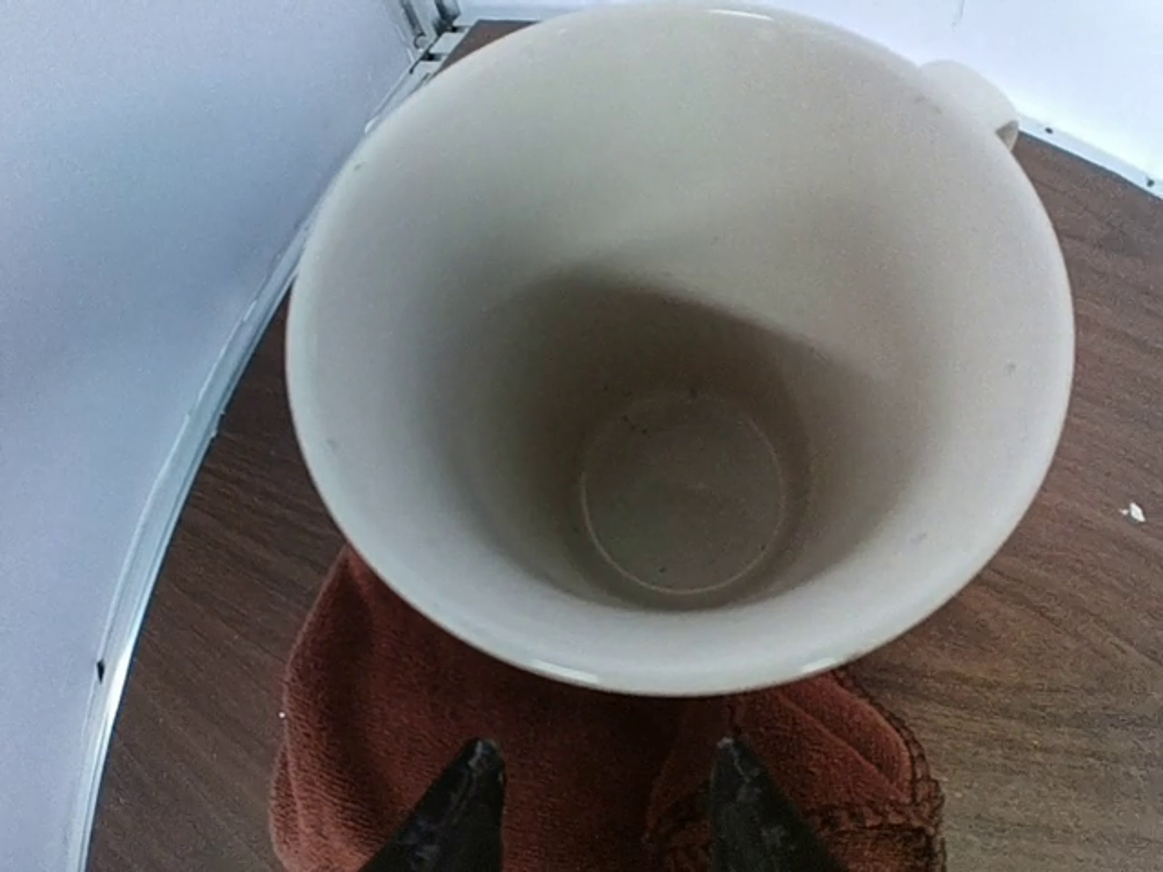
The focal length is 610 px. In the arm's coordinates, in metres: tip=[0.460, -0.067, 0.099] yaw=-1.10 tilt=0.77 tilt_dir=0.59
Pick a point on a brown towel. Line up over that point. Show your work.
Brown towel: pixel (389, 694)
Spot straight below the gripper: (614, 754)
Error right in the picture ≈ -0.050 m
Error up in the picture ≈ 0.010 m
Picture right, in the arm's axes = (cos(yaw), sin(yaw)) = (cos(-1.10), sin(-1.10)) = (0.454, -0.891)
Picture up, in the arm's axes = (-sin(yaw), cos(yaw)) = (0.891, 0.454)
Move = error right * picture right + error up * picture up = -0.050 * (0.454, -0.891) + 0.010 * (0.891, 0.454) = (-0.014, 0.049) m
New position = tip + move = (0.460, -0.067) + (-0.014, 0.049) = (0.446, -0.018) m
Distance to move = sqrt((-0.014)^2 + 0.049^2) = 0.051 m
Lined up to begin with (within 0.02 m)? 0.051 >= 0.02, so no
